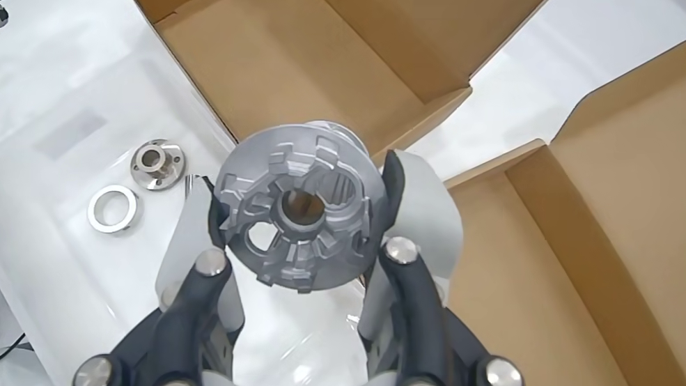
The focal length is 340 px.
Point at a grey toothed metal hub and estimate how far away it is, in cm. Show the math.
Position in the image: (307, 184)
Edges: (284, 124), (321, 289)
Span in pixels = √((321 − 284)² + (289 − 124)²) = 169 px
Physical span ≈ 5.9 cm
Distance from the camera = focal length × physical span / span in pixels = 340 × 5.9 / 169 = 11.9 cm
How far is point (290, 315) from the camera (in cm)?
30.8
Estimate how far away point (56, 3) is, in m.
0.415
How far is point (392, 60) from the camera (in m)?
0.389
